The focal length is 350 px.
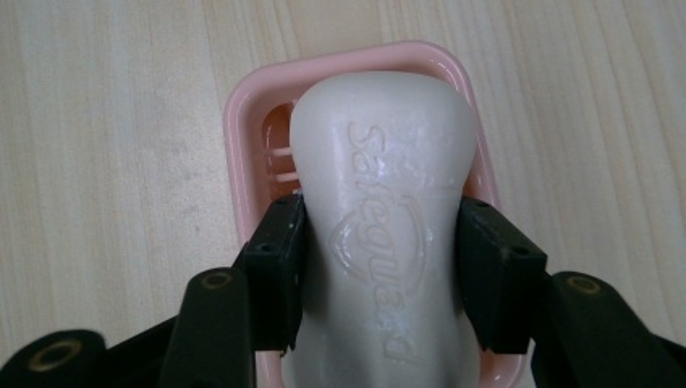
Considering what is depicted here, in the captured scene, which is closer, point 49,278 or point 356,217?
point 356,217

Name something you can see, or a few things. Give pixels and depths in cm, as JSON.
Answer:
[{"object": "pink soap dish", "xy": [243, 162], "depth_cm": 11.4}]

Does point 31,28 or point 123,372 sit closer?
point 123,372

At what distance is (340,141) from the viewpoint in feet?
0.24

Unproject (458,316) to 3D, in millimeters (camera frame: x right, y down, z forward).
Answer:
(25, 26, 75)

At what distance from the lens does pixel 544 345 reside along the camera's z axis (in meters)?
0.06

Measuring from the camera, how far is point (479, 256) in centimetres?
7.1

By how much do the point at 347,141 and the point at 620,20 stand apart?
0.512 ft

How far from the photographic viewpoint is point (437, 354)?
6.8cm

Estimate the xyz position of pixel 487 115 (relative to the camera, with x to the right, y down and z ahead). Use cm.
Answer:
(6.2, -3.3, 14.8)

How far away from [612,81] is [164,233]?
201mm

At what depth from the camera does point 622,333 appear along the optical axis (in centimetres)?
5.3

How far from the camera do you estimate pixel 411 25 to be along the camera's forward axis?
0.500ft

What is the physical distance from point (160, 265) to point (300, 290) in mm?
97

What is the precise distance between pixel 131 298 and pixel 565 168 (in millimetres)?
189

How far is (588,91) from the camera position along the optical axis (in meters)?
0.15

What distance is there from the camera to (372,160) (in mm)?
71
